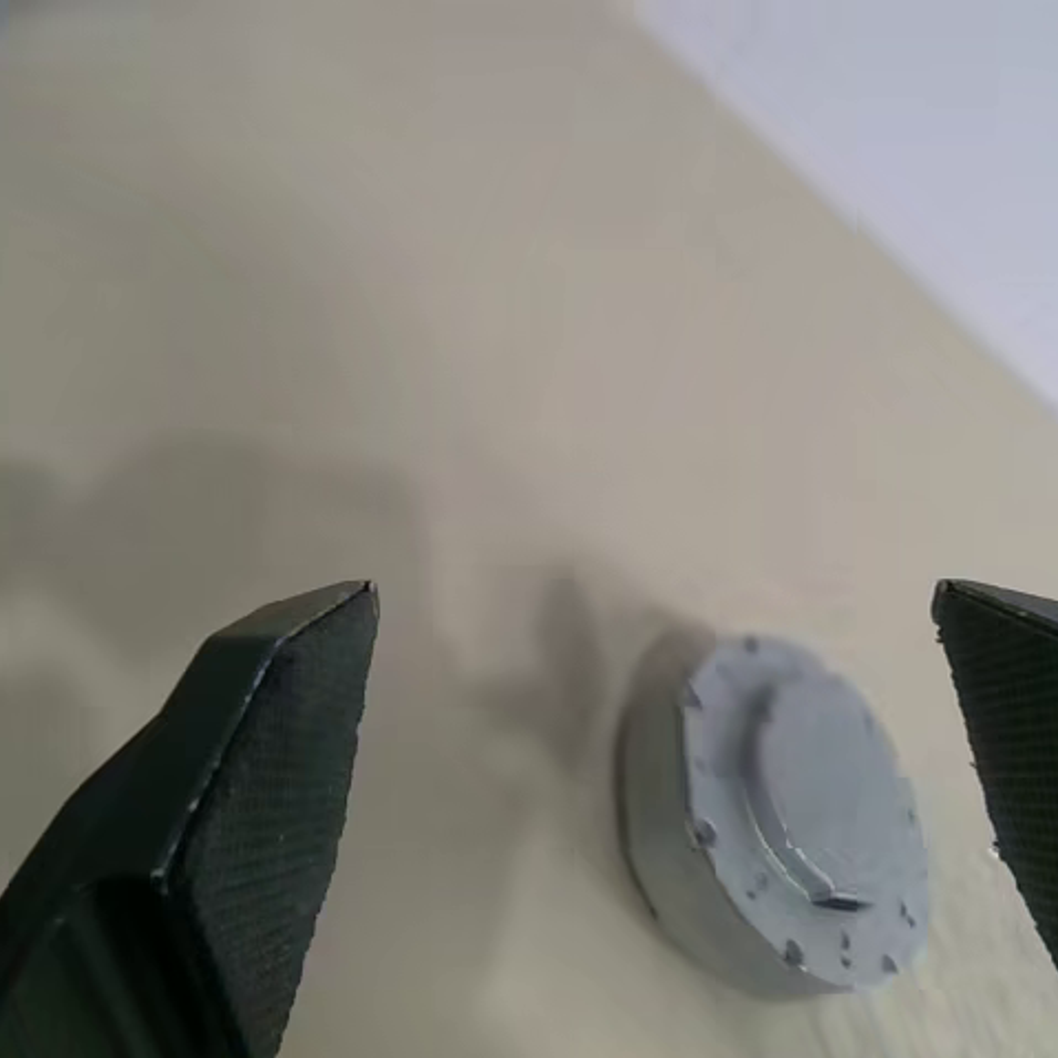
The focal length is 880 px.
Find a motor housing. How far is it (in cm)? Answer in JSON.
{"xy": [688, 871], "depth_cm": 19.0}
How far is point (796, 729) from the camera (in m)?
0.21
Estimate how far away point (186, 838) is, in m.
0.06
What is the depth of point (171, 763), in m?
0.06
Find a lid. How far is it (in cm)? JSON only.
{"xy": [820, 787], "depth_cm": 20.1}
